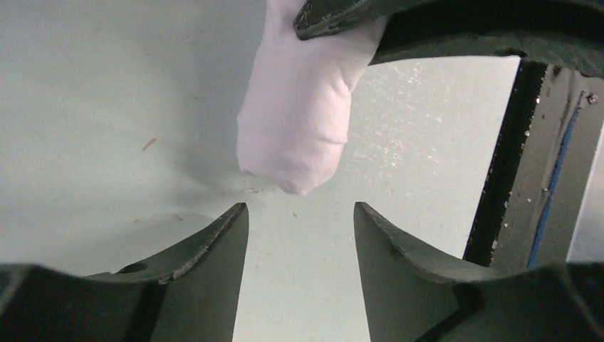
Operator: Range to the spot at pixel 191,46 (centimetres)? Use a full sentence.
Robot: Looking through the camera, the spot at pixel 191,46 is about 14.6 centimetres away.
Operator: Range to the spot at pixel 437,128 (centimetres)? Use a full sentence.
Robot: Looking through the camera, the spot at pixel 437,128 is about 22.4 centimetres away.
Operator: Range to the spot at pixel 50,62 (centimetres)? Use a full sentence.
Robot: Looking through the camera, the spot at pixel 50,62 is about 12.3 centimetres away.
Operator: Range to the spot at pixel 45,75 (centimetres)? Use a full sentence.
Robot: Looking through the camera, the spot at pixel 45,75 is about 12.3 centimetres away.
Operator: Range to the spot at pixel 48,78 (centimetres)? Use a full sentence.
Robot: Looking through the camera, the spot at pixel 48,78 is about 12.3 centimetres away.
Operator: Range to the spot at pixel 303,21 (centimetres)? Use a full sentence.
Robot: Looking through the camera, the spot at pixel 303,21 is about 12.7 centimetres away.
